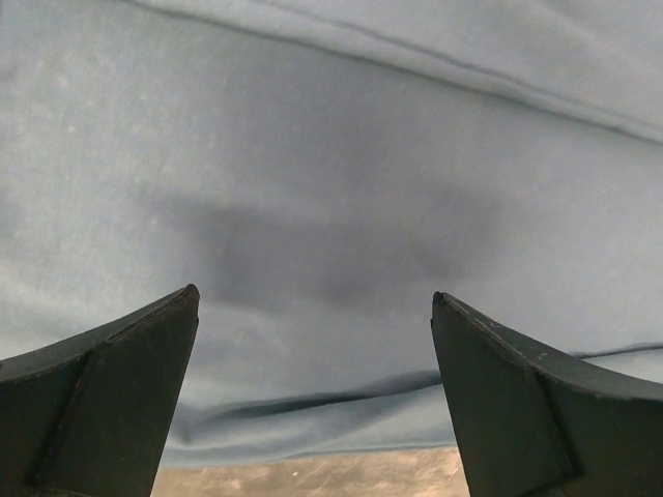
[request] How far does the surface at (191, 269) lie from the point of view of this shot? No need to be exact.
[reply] It's about 18 centimetres away.
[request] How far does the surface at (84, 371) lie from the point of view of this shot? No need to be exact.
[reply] It's about 8 centimetres away.
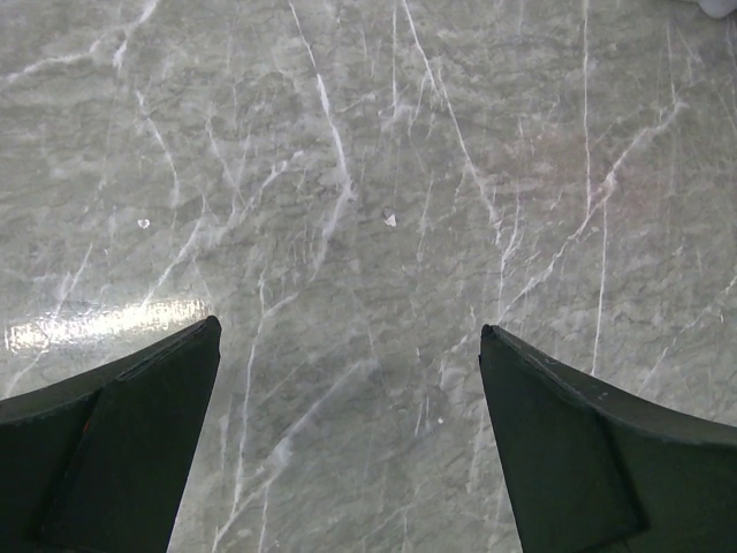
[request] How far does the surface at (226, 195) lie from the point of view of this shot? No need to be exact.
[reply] It's about 32 centimetres away.
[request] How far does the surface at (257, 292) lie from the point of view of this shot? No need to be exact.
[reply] It's about 32 centimetres away.
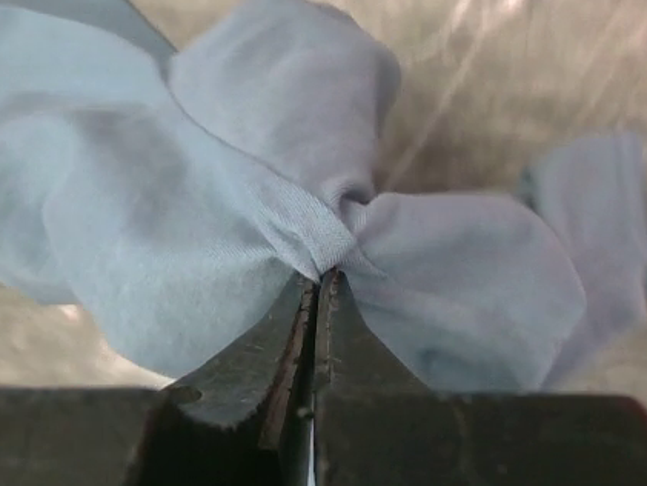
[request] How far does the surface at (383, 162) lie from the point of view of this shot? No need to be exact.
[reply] It's about 38 centimetres away.
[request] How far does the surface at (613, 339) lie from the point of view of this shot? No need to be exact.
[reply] It's about 35 centimetres away.
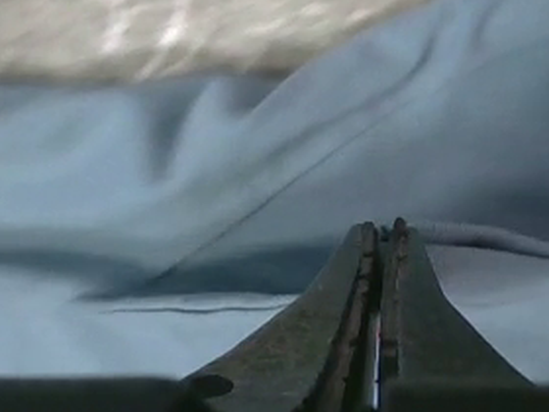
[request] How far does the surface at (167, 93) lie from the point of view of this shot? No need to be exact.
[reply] It's about 21 centimetres away.
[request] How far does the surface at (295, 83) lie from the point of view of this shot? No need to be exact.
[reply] It's about 20 centimetres away.
